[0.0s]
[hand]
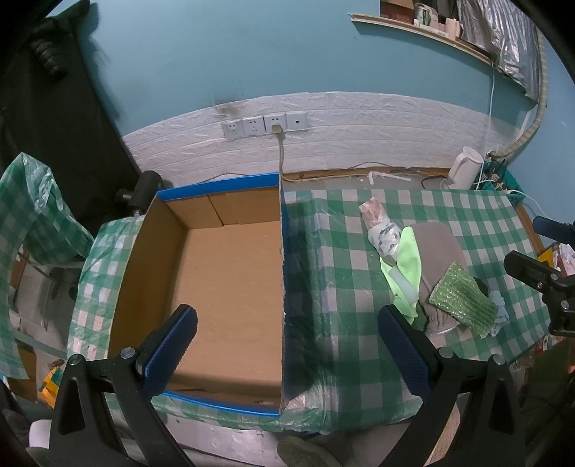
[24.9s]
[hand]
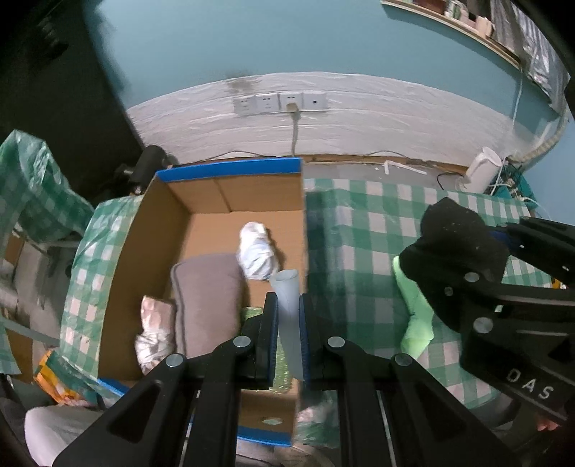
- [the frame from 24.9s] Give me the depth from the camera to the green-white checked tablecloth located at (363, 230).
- Roughly 12.8 inches.
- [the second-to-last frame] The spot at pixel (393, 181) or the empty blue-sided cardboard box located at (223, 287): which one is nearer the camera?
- Looks like the empty blue-sided cardboard box located at (223, 287).
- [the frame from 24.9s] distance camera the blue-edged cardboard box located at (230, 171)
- Maybe 11.3 inches.
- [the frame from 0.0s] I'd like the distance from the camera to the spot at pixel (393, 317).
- That's 3.5 inches.
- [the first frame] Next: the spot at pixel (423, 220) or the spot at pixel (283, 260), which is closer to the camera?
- Closer: the spot at pixel (283, 260)
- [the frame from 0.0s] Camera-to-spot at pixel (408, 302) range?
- Maybe 11.4 inches.
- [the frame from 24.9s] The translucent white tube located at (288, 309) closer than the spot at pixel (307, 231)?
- yep
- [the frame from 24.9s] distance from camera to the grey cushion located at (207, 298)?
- The camera is 10.2 inches from the grey cushion located at (207, 298).
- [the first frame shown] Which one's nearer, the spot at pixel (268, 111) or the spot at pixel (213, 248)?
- It looks like the spot at pixel (213, 248) is nearer.
